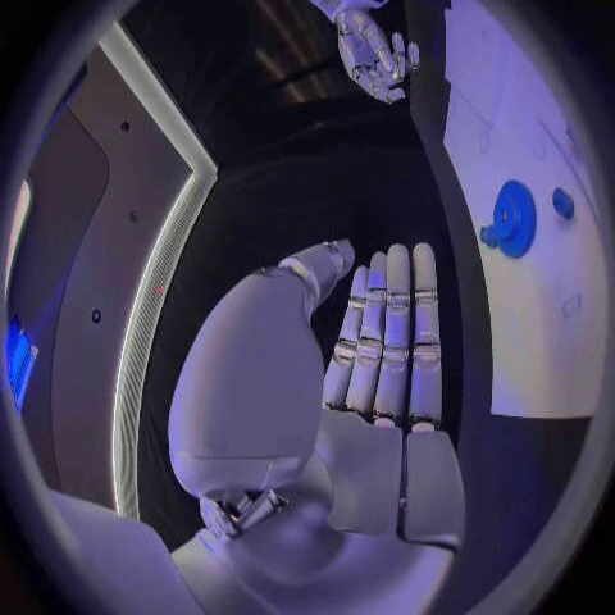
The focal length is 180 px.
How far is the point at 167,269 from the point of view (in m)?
0.986

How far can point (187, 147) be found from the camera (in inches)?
37.36

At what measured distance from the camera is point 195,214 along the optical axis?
1112 mm

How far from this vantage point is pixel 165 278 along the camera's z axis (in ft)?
3.226

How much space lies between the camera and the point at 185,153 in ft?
3.107

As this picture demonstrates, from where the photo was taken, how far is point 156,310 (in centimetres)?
94.5

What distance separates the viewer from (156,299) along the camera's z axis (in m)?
0.940

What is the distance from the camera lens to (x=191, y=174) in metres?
1.051
